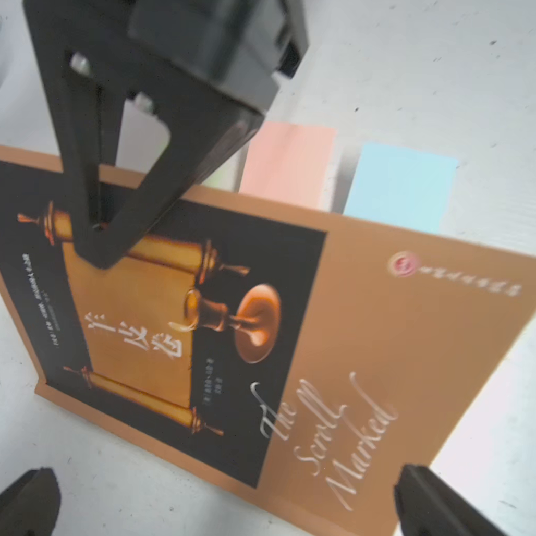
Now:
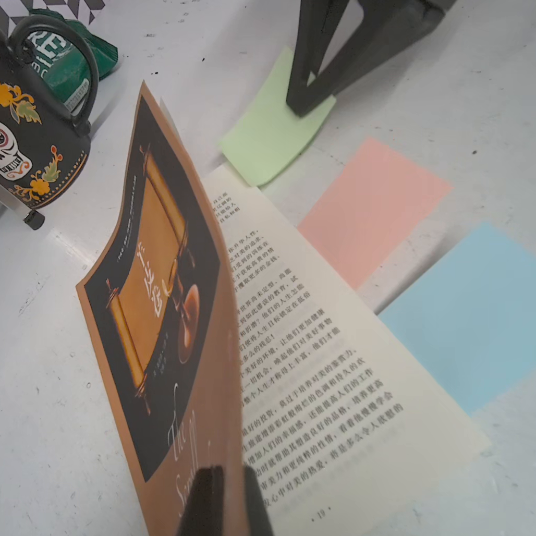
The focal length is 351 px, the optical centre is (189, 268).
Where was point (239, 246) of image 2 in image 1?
hidden
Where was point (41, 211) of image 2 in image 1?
out of view
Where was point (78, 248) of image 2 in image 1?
hidden
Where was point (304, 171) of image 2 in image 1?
hidden
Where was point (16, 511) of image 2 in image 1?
hidden
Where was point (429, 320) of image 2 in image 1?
hidden
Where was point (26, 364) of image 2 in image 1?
out of view
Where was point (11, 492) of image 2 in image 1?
out of view
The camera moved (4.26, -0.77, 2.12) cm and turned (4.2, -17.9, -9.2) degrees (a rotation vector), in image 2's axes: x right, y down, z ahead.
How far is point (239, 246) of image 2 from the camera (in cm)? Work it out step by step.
In image 1: hidden, so can't triangulate
Depth by eye: about 22.7 cm
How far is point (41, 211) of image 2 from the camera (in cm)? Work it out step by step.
In image 1: out of view, so can't triangulate
Depth by eye: about 35.1 cm
